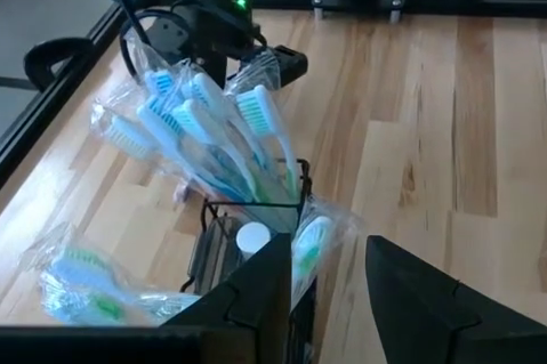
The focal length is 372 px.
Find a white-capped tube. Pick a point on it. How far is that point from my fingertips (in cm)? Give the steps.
Where the fingertips would meet: at (327, 257), depth ≈ 11.0 cm
White-capped tube: at (254, 239), depth ≈ 24.4 cm
Ahead = object depth − fingertip depth = 24.4 − 11.0 = 13.4 cm
Right of the fingertips ≈ -3.6 cm
Down from the fingertips ≈ 1.1 cm
Distance = √(ahead² + right² + down²) = √(13.4² + (-3.6)² + 1.1²) = 13.9 cm
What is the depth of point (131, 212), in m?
0.393
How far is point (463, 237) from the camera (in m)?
0.331
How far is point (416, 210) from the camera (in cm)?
35.1
